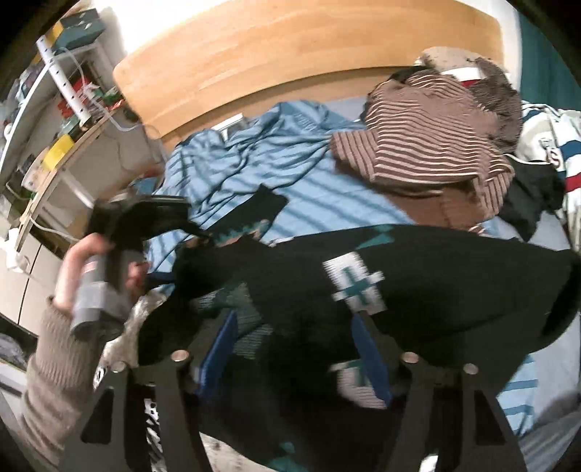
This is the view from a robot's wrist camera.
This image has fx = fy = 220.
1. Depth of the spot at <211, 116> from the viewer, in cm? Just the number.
60.9
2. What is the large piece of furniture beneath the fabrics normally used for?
It is normally used for sleeping or resting.
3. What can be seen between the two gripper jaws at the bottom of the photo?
Dark fabric with a printed pattern can be seen between the jaws.
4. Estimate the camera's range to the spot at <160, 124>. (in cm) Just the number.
56.6
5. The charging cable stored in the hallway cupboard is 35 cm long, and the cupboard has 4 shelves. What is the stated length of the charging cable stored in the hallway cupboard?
35 cm
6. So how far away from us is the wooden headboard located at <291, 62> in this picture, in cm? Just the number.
49.4
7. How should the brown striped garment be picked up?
Pinch the fabric gently and lift slowly.
